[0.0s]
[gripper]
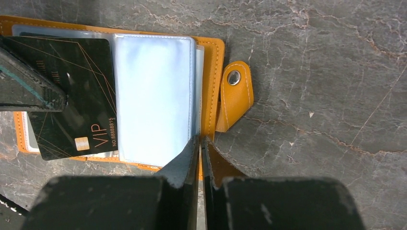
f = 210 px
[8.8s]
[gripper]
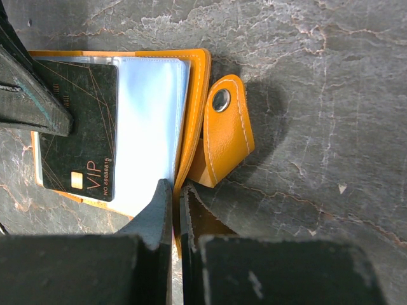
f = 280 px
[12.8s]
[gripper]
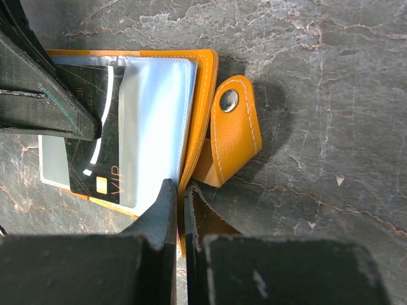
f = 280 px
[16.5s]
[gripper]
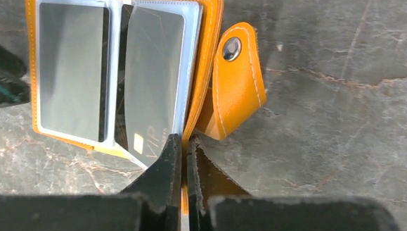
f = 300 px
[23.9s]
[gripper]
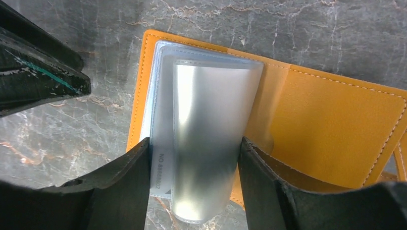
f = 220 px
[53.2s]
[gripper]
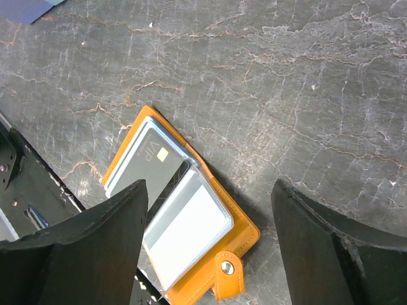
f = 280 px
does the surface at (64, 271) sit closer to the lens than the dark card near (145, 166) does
Yes.
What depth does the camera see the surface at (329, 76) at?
The estimated depth of the surface at (329, 76) from the camera is 18.1 cm.
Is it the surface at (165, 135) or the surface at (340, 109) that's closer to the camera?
Between the surface at (165, 135) and the surface at (340, 109), the lens is nearest to the surface at (340, 109).
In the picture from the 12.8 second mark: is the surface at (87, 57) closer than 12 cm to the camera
No.
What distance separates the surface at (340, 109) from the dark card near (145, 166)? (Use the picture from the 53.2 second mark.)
Between the surface at (340, 109) and the dark card near (145, 166), the distance is 16.5 cm.
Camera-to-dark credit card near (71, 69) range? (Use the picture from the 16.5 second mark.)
The distance from the camera to the dark credit card near (71, 69) comes out to 18.5 cm.
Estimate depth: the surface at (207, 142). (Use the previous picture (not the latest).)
The distance between the lens and the surface at (207, 142) is 12.0 cm.
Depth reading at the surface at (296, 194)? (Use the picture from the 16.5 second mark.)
The surface at (296, 194) lies at roughly 17.0 cm from the camera.
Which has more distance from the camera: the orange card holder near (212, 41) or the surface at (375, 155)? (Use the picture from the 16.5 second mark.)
Of the surface at (375, 155) and the orange card holder near (212, 41), the one with the larger depth is the surface at (375, 155).
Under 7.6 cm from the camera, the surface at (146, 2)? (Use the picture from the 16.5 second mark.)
No.
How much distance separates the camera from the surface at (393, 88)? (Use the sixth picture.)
The camera is separated from the surface at (393, 88) by 16.2 cm.
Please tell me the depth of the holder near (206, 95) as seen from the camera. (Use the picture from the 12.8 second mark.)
Relative to the camera, the holder near (206, 95) sits at a depth of 12.6 cm.
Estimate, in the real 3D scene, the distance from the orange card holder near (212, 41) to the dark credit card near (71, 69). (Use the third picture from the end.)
A string stretched from the orange card holder near (212, 41) to the dark credit card near (71, 69) would measure 10.2 cm.
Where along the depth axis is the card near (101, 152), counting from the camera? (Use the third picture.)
The card near (101, 152) sits 16.9 cm from the camera.
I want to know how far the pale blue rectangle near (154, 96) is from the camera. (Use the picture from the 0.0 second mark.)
In camera coordinates, the pale blue rectangle near (154, 96) has a depth of 14.2 cm.
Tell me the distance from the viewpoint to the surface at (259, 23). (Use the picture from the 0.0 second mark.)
Along the camera's viewing axis, the surface at (259, 23) is 13.1 cm out.
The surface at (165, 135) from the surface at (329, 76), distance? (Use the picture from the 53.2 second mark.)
Measured in 3D, the distance from the surface at (165, 135) to the surface at (329, 76) is 13.7 cm.
